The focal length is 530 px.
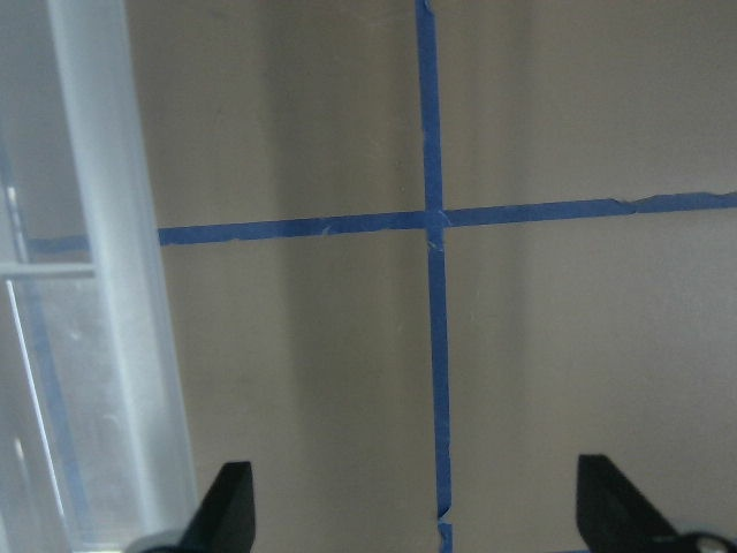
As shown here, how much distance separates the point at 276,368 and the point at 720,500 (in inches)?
12.10

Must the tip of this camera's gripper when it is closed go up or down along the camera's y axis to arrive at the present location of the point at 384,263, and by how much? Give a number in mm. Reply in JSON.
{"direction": "up", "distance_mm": 66}

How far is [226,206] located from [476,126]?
147 millimetres

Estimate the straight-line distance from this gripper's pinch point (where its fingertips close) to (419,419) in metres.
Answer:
0.181

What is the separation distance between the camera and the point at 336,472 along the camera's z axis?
345 millimetres

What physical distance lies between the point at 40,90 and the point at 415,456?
30.4 cm

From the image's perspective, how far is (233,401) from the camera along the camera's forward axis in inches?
13.05

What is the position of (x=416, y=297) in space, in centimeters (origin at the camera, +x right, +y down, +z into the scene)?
(2.4, 1.5, 31.6)

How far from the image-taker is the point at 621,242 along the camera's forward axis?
0.309 m

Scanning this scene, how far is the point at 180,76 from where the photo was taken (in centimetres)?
28.4

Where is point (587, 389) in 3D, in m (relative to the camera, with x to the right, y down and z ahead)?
(0.133, 0.073, 0.332)

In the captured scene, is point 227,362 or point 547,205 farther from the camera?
point 227,362

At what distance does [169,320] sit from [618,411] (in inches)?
11.17

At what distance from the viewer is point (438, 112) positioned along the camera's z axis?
0.290 m

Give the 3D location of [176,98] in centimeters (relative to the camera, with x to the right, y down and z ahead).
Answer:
(-10.7, -9.4, 28.7)

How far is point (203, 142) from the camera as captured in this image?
29.3 centimetres

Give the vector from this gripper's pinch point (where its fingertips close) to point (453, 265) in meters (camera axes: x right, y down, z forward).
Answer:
(0.035, -0.064, 0.152)

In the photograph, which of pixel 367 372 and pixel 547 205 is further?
pixel 367 372

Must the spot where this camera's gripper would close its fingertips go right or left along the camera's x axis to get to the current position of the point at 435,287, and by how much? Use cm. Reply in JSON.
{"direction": "right", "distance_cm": 2.5}

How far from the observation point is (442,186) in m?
0.300

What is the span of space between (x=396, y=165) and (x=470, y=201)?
0.047 m

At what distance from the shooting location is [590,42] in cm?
28.2

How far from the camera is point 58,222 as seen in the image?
11.89 inches

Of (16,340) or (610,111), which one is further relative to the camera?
(16,340)

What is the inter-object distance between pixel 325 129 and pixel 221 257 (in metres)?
0.095
